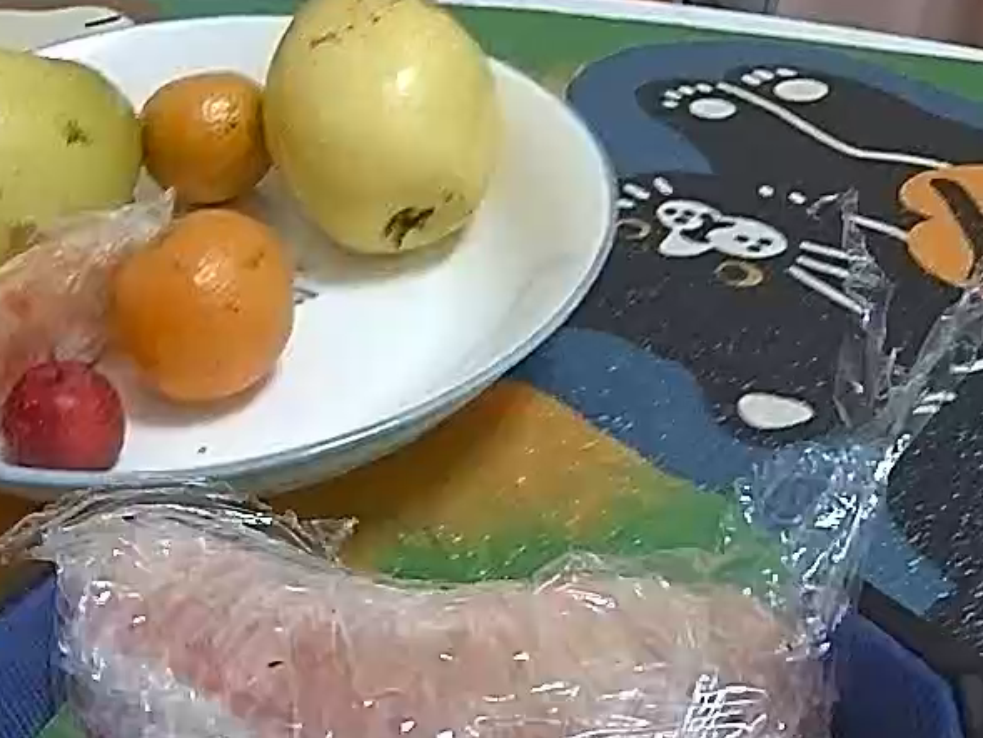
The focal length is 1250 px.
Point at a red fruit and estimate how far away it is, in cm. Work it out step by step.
Pixel: (67, 418)
Edges: (2, 414), (124, 414)
Apparent size = 124 − 2 = 122 px
Actual size ≈ 2.6 cm
Distance from the camera = focal length × actual size / apparent size = 1250 × 2.6 / 122 = 26.6 cm
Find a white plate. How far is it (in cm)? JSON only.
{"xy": [391, 343], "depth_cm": 29.7}
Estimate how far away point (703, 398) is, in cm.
29.1
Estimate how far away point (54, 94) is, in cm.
29.6
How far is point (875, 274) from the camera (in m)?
0.331
